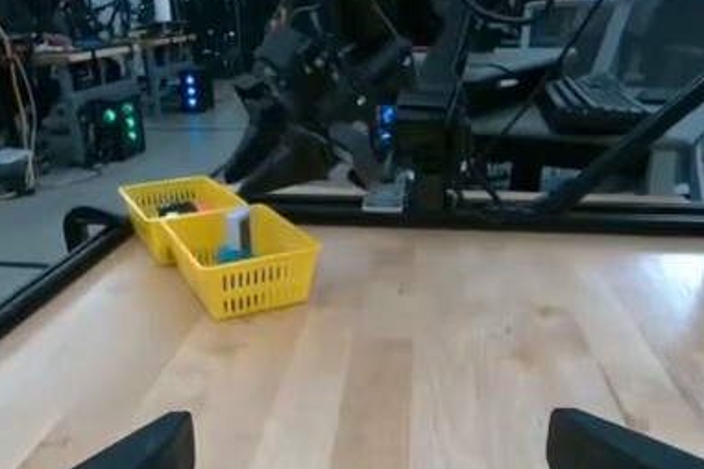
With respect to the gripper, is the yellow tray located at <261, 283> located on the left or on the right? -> left
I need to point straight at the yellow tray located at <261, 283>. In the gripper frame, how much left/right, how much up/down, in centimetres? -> Go 5.7 centimetres to the left and 8.9 centimetres down.
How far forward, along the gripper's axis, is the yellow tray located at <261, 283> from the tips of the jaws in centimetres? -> Estimated 40.8 centimetres.
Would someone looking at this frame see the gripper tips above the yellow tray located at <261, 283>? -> No.
